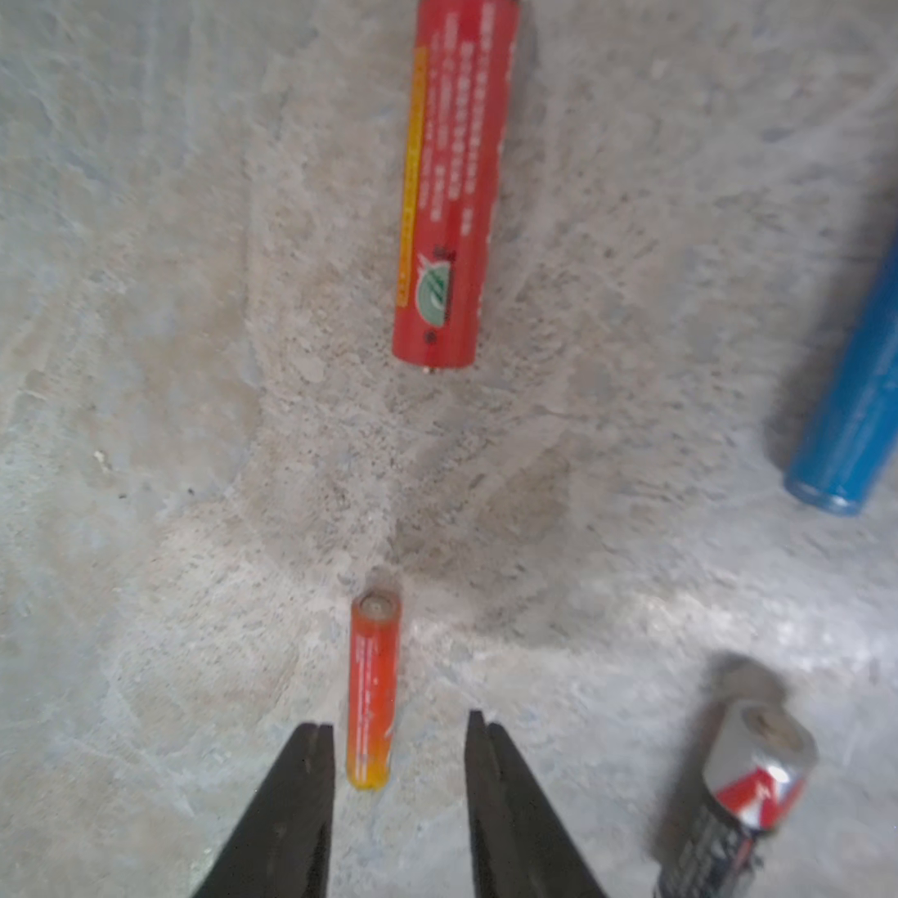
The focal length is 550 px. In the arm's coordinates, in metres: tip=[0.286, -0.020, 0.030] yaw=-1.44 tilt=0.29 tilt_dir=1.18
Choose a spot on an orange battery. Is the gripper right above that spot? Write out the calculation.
Orange battery: at (377, 609)
Where the gripper would land: (430, 652)
Error right in the image ≈ -0.011 m
Error up in the image ≈ 0.010 m
Image right, in the arm's axes = (cos(yaw), sin(yaw)) = (cos(-1.44), sin(-1.44)) = (0.130, -0.991)
Image up, in the arm's axes = (-sin(yaw), cos(yaw)) = (0.991, 0.130)
Move = error right × image right + error up × image up = -0.011 × (0.130, -0.991) + 0.010 × (0.991, 0.130) = (0.008, 0.012) m
Target = tip + move = (0.286, -0.020) + (0.008, 0.012) = (0.294, -0.008) m
Length of the move = √(0.008² + 0.012²) = 0.014 m
Lined up (within 0.02 m)? 0.014 < 0.02, so yes
